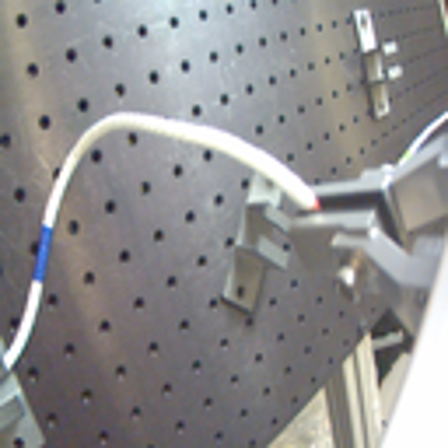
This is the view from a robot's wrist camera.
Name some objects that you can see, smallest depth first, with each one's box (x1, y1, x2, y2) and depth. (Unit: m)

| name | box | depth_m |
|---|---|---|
| gray metal bracket | [224, 175, 290, 312] | 0.274 |
| gray metal bracket | [354, 10, 402, 119] | 0.367 |

